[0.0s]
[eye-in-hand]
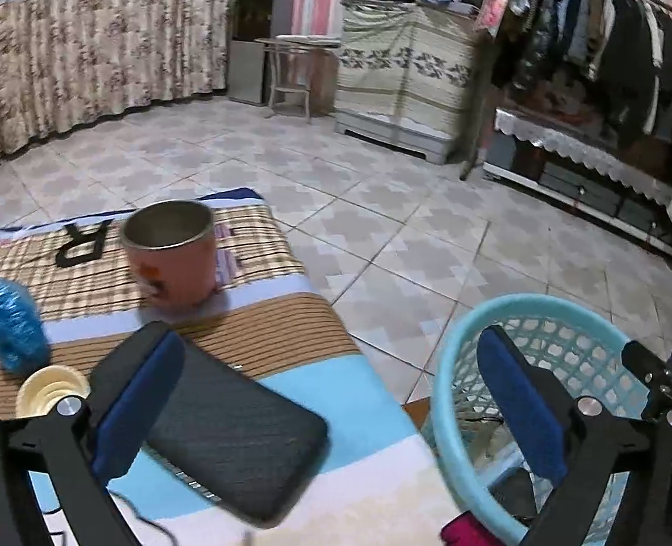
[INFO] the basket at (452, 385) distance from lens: 22.7cm.
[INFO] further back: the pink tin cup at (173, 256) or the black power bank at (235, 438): The pink tin cup.
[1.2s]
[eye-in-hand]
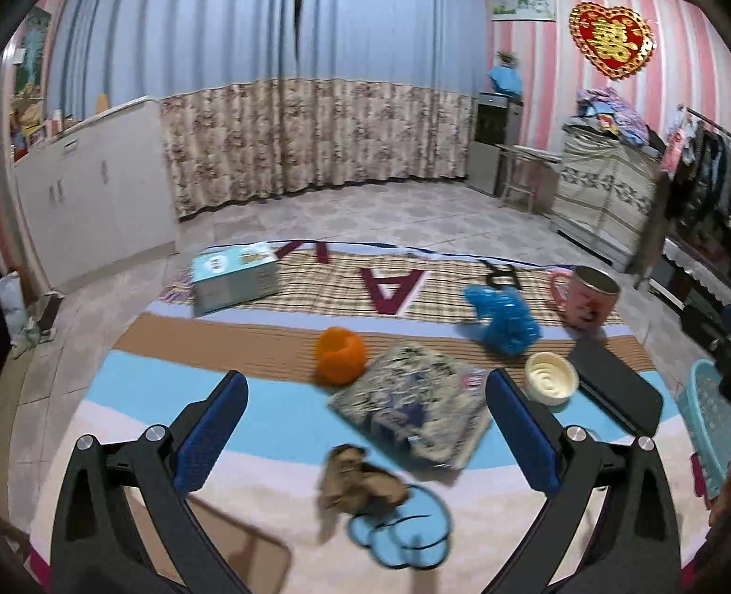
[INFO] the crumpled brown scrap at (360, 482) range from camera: 15.0cm.
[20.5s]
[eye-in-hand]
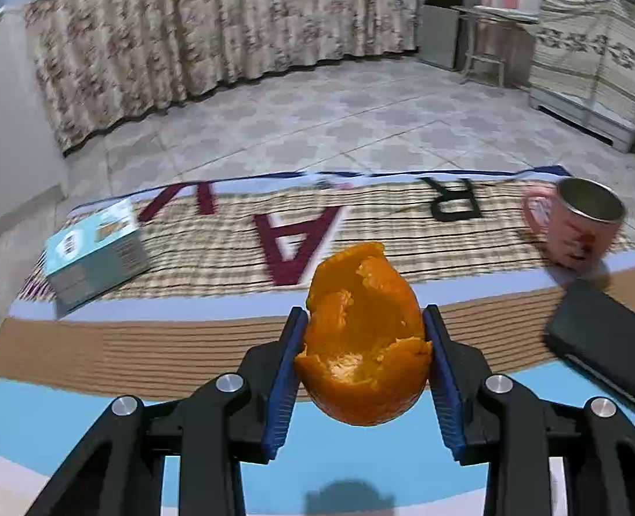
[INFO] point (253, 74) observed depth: 217.7cm.
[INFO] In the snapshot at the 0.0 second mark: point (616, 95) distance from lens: 118.6cm.
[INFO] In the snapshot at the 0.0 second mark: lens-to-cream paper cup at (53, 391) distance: 18.7cm.
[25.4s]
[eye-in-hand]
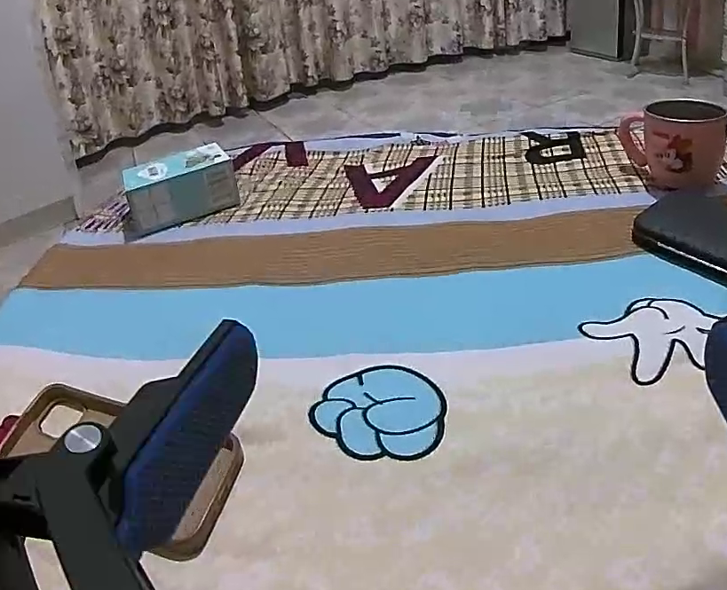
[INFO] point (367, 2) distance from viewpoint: 238.2cm.
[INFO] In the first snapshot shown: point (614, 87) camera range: 116.1cm.
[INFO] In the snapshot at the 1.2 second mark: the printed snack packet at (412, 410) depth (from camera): 21.1cm.
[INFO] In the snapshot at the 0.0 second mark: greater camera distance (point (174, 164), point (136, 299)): Point (174, 164).
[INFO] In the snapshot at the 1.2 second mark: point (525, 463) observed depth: 6.7cm.
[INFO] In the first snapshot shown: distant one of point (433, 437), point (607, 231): Point (607, 231).
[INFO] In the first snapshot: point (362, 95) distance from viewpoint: 192.0cm.
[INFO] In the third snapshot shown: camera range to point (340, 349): 9.7cm.
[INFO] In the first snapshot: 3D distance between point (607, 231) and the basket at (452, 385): 203.0cm.
